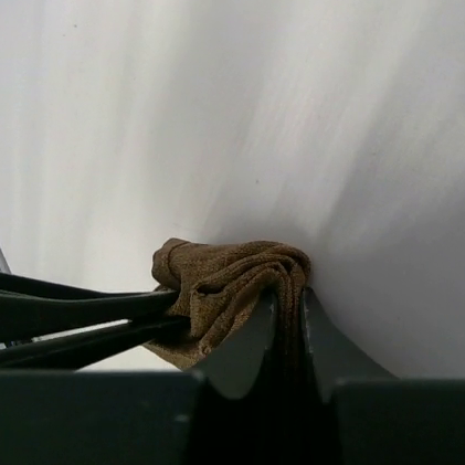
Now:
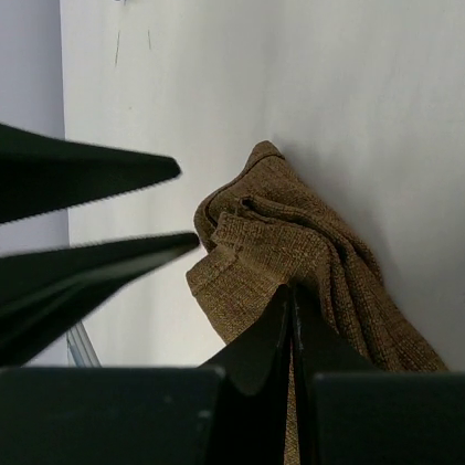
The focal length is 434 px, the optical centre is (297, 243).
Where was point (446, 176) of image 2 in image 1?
[402, 221]
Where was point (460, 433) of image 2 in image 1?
on the gripper
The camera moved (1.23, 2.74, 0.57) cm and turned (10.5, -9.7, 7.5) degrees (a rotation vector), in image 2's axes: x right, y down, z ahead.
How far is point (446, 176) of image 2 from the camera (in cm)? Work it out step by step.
Same point in image 1: (402, 221)
Lens distortion: small
Corrected for the turn = (402, 221) rotated by (-10.5, 9.7, -7.5) degrees = (486, 282)
Parallax in y = 282 - 176 = 106 px
Pixels from centre = 282 - 243 = 39 px
Depth = (focal length * move down - pixels from centre * move ahead) / parallax = (434 * 2.74 - 39 * 0.57) / 106 = (1189.16 - 22.23) / 106 = 1166.93 / 106 = 11.0 cm
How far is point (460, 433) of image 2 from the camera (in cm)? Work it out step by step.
Same point in image 1: it moves with the camera, so can't triangulate
Depth by eye ~ 3.1 cm
